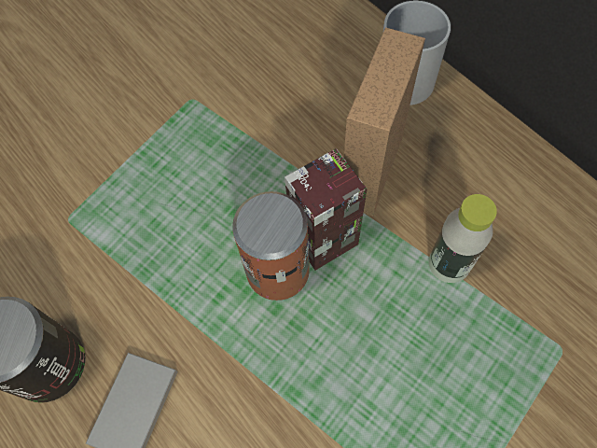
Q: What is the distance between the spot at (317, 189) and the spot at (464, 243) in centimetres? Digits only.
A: 14.0
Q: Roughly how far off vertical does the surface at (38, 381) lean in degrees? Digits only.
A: 0
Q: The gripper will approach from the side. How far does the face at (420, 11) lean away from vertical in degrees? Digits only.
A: 0
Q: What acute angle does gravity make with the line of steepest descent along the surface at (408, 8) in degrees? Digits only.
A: 1
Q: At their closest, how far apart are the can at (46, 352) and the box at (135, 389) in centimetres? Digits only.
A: 3.6
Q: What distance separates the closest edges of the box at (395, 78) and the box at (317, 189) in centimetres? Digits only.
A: 1.0
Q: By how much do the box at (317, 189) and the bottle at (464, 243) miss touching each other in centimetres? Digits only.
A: 7.5
